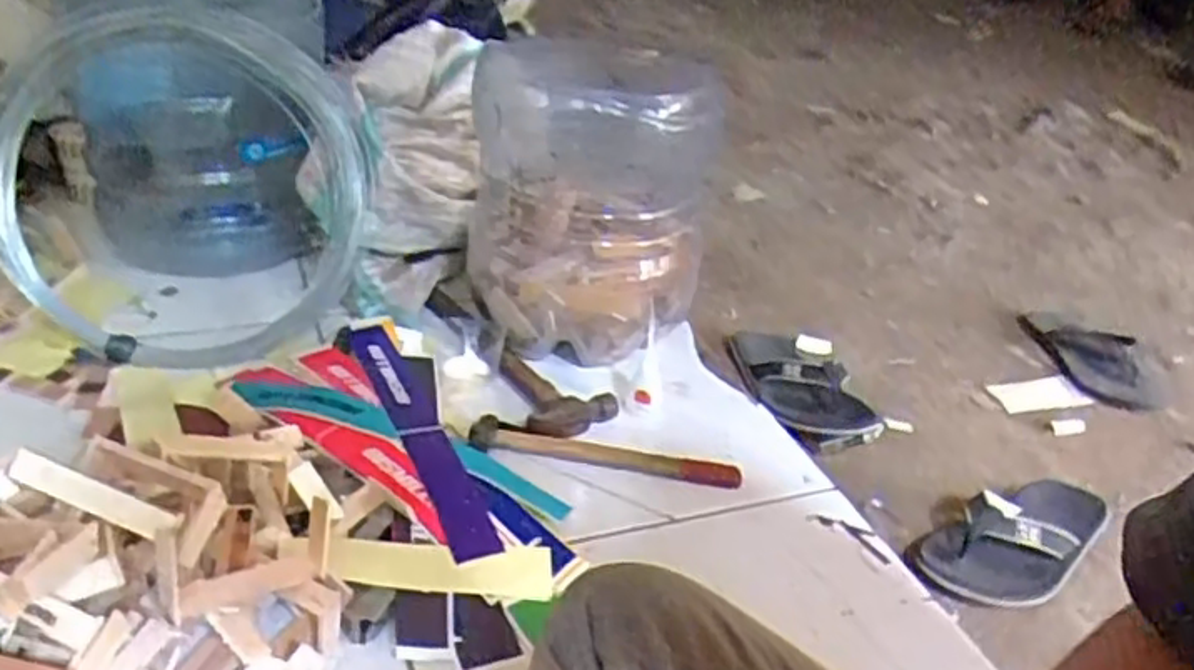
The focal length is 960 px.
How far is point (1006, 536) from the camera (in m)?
0.973
